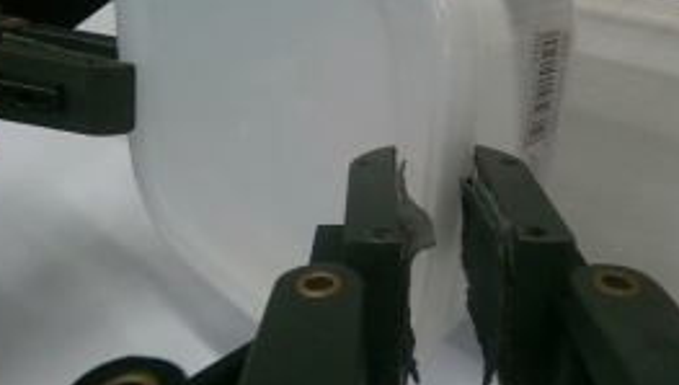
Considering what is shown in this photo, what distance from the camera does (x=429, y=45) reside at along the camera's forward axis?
0.095 meters

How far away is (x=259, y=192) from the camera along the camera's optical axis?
17.6 centimetres

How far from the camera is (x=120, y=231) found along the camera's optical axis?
0.302 meters

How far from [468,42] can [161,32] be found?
115mm

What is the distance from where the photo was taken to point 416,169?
0.359 ft

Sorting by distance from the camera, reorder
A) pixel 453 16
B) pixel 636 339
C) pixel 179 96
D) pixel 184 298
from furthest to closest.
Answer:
pixel 184 298 > pixel 179 96 > pixel 453 16 > pixel 636 339

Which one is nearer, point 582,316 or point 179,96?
point 582,316

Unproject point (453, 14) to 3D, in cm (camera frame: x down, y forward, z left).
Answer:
(-3.0, 9.3, -1.9)

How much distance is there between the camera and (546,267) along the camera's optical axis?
0.073 metres

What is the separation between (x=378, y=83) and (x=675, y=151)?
5.76 inches

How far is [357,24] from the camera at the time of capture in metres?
0.114

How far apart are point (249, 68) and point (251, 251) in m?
0.059

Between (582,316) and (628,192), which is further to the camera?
(628,192)

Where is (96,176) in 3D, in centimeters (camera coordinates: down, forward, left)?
(-0.9, 33.8, 14.0)

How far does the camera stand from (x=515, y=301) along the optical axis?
2.96 inches

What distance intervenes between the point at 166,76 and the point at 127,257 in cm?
13.7

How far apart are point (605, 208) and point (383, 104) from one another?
0.400ft

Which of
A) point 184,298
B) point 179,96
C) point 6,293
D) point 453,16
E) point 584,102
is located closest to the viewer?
point 453,16

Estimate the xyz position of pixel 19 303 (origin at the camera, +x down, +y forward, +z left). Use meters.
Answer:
(0.055, 0.295, 0.159)

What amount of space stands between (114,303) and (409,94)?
0.217 m

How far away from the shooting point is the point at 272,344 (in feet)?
0.197

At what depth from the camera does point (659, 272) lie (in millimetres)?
178

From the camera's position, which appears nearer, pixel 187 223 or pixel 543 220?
pixel 543 220
